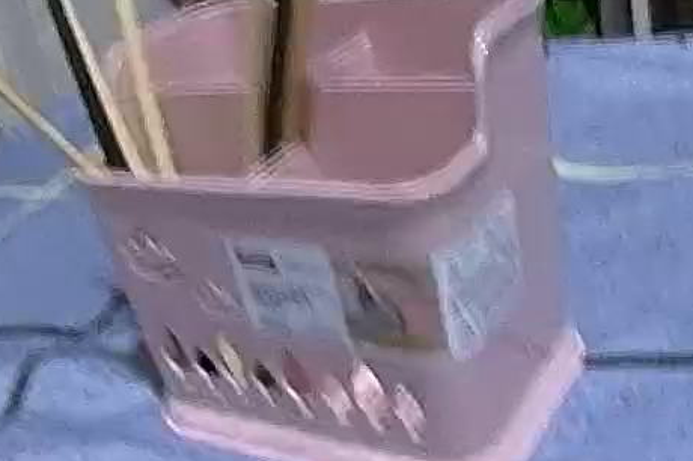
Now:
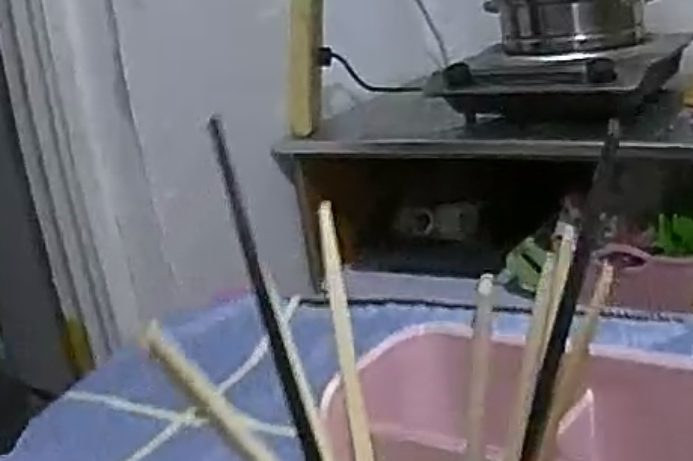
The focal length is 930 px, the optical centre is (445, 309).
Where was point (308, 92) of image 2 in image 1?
out of view
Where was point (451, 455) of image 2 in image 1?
[233, 96]
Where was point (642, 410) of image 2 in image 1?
[415, 42]
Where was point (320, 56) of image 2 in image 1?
out of view
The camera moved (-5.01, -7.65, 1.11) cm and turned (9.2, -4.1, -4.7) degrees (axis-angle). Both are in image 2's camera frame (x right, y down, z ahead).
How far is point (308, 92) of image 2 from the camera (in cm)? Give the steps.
In image 1: out of view, so can't triangulate
Depth ≈ 144.6 cm
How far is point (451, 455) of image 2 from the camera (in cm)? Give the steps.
In image 1: (233, 96)
Lens distortion: too large to triangulate
Depth ≈ 30.8 cm
